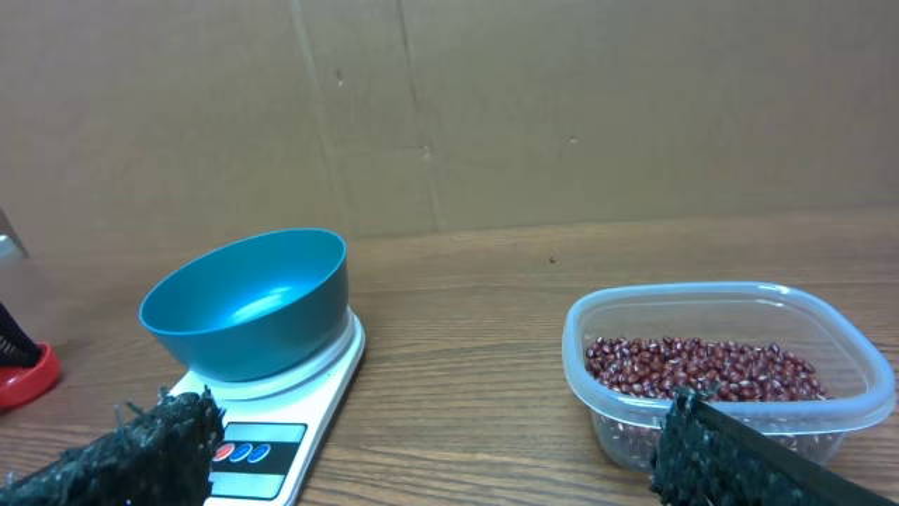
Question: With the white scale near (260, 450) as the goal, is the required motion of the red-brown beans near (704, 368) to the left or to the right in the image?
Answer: left

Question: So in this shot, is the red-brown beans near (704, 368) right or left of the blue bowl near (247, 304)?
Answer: right

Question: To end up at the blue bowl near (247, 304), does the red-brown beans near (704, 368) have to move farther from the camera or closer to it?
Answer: farther

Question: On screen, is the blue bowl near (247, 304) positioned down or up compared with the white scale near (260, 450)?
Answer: up

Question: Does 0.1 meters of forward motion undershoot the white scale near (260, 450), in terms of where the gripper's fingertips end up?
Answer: yes

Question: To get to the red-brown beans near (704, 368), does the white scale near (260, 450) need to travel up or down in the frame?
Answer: up

